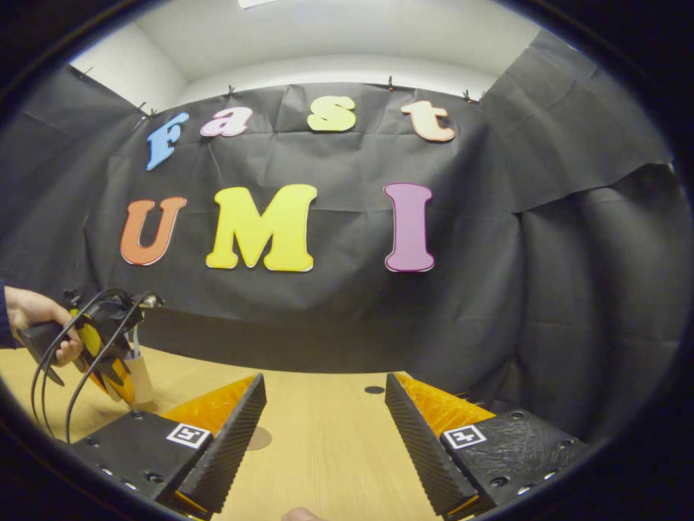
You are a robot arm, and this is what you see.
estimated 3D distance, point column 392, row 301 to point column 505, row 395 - 70.8 centimeters
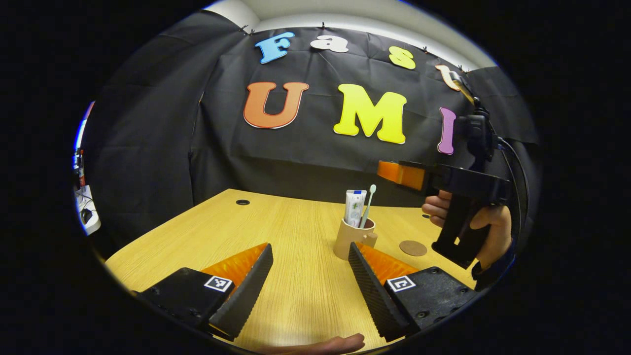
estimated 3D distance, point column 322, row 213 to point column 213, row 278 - 55.1 centimeters
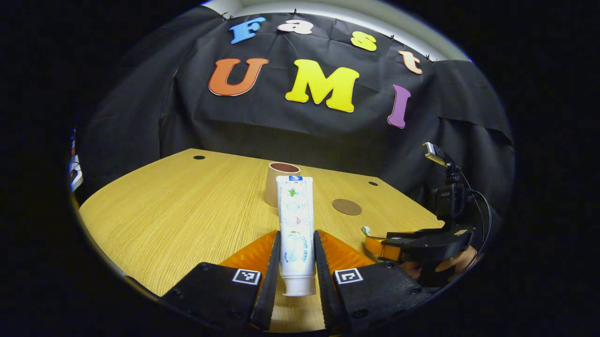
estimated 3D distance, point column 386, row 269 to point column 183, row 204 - 36.2 centimeters
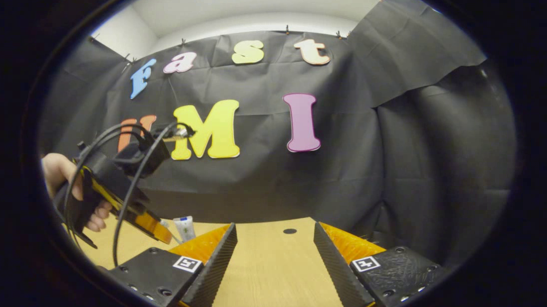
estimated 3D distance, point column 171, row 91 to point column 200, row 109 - 28.9 centimeters
